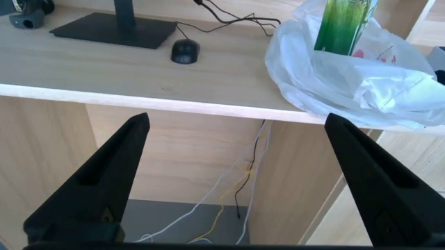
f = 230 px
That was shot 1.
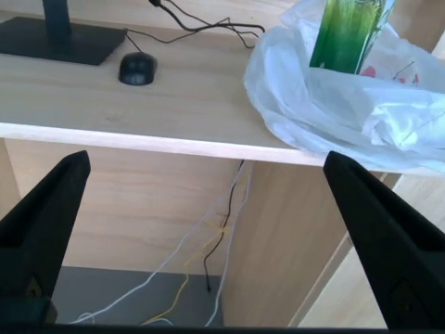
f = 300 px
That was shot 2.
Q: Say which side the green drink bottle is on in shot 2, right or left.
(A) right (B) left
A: (A) right
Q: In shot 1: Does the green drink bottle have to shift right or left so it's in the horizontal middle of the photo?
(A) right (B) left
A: (B) left
